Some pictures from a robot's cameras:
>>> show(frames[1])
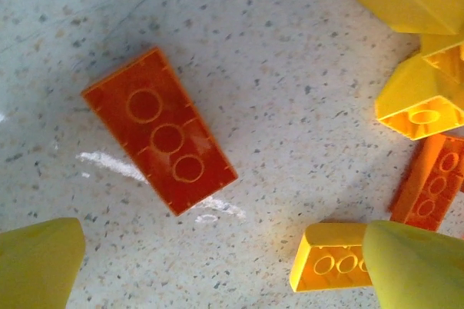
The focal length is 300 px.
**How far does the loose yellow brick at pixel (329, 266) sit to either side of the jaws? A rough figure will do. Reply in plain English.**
Roughly 61 millimeters to the right for the loose yellow brick at pixel (329, 266).

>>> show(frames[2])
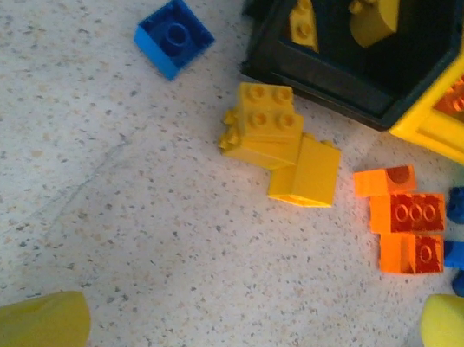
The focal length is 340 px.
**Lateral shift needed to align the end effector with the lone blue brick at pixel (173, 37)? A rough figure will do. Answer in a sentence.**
It comes to 48 millimeters to the left.

